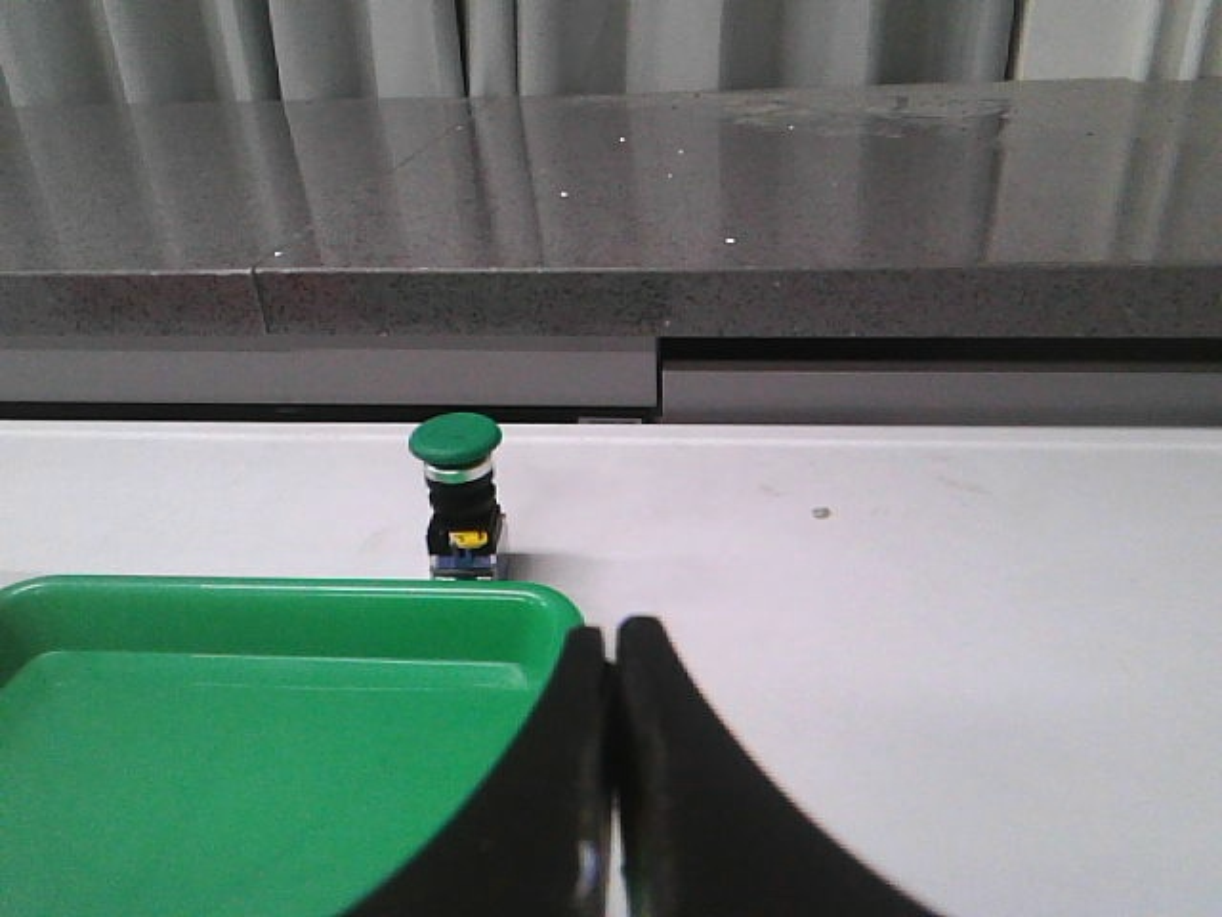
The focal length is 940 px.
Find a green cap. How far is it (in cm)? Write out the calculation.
Location: (451, 440)
Edges: (409, 440), (501, 440)
Size in pixels = 501 - 409 = 92 px
Actual size ≈ 3.8 cm
Distance = focal length × actual size / size in pixels = 940 × 3.8 / 92 = 38.8 cm
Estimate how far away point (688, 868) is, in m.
0.065
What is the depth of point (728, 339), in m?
0.540
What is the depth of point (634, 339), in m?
0.543
